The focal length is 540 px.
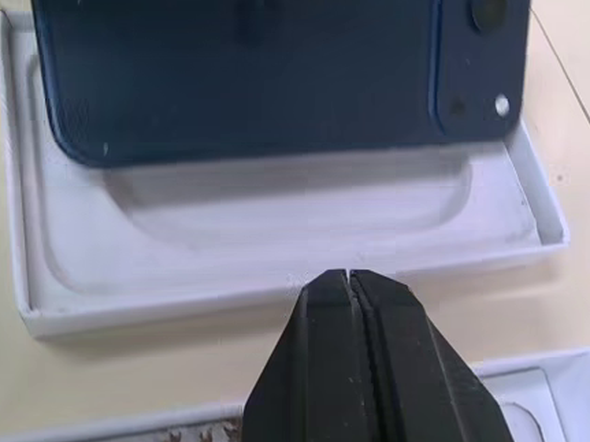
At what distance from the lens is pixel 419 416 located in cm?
5.9

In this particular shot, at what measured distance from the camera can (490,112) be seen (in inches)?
8.10

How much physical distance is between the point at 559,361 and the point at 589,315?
3.5 centimetres

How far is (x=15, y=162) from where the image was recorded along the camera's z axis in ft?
0.587

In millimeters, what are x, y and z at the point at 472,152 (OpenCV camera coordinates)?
(76, -29, 232)

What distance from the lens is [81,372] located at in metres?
0.170

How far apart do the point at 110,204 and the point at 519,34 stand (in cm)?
16.0

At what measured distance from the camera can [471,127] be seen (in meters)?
0.204

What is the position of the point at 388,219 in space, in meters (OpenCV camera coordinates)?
(0.036, 0.000, 0.212)

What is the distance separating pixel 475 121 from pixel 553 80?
9.8 cm

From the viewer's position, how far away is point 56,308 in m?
0.168

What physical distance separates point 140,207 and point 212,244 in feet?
0.090

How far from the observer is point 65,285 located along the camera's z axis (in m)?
0.172

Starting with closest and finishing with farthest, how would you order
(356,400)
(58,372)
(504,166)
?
(356,400) → (58,372) → (504,166)

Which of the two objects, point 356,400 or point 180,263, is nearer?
point 356,400

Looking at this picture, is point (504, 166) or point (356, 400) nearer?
point (356, 400)

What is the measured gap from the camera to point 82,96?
15.9 cm

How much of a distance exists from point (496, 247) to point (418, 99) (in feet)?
0.224

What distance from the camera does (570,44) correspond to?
0.959ft

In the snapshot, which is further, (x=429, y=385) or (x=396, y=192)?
(x=396, y=192)

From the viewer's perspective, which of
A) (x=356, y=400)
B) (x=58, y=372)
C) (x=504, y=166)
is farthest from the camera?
(x=504, y=166)

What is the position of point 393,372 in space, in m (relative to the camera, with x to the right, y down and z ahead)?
(0.012, 0.018, 0.064)
